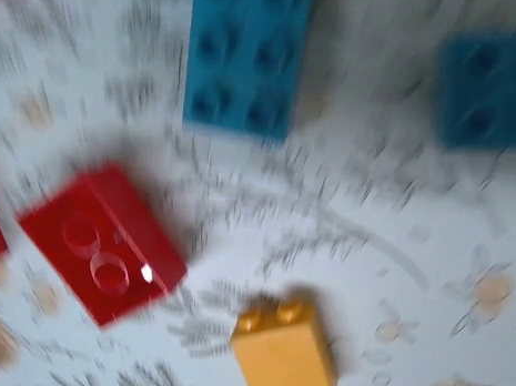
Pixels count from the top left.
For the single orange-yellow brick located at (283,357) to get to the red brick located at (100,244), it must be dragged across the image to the left.
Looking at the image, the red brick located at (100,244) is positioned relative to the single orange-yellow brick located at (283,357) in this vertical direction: up.
